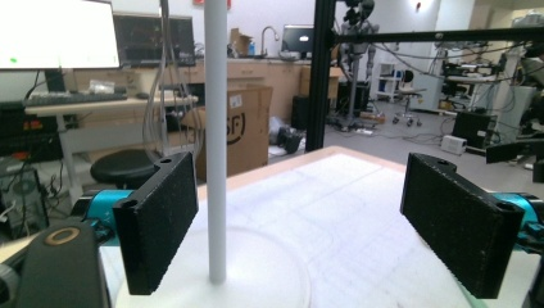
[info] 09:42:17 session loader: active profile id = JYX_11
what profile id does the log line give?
JYX_11

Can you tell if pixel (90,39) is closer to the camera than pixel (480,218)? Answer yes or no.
No.

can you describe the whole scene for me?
two black gripper pads with teal parts reach in from the sides over a white work surface, and a thin white pole on a round white base stands near the left one. behind it there's a busy lab with monitors, a keyboard, a big cardboard box and a counter with a sink tap. on the right the floor is pale, with chairs, cables and more equipment further back.

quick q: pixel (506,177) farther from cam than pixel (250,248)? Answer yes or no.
Yes.

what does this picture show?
a gripper's two black jaws over a white tabletop with a white pole standing on a round base, in a cluttered lab or workshop.

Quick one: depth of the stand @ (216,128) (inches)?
9.8

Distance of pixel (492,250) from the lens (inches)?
2.6

